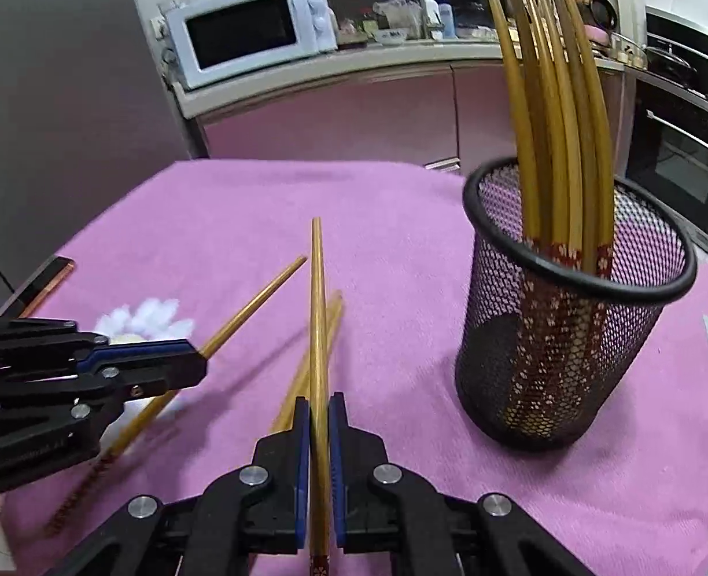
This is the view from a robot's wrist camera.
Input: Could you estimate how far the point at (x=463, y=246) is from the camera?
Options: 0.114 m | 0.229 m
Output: 0.229 m
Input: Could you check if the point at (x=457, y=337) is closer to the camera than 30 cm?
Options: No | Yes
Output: Yes
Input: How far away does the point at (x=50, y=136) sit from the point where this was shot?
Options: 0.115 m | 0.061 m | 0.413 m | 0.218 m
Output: 0.413 m
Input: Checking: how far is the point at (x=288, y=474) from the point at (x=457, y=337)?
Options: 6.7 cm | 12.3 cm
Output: 12.3 cm
